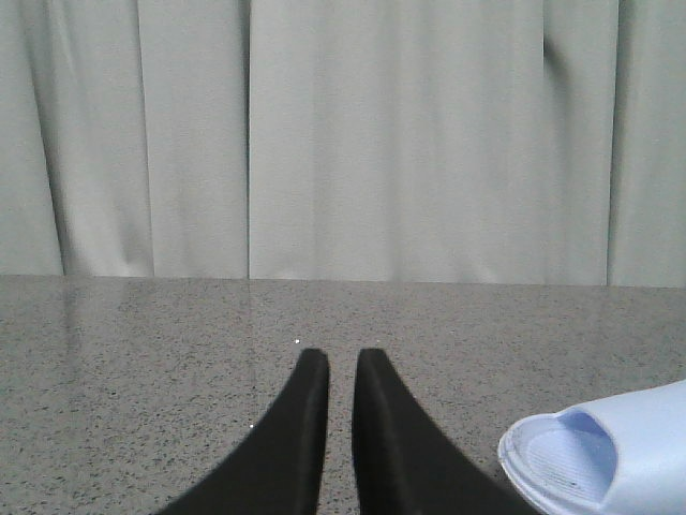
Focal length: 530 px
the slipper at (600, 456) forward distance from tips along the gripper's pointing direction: 11 cm
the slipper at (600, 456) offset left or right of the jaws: right: 13 cm
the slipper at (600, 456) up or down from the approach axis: down
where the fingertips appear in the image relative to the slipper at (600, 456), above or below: above
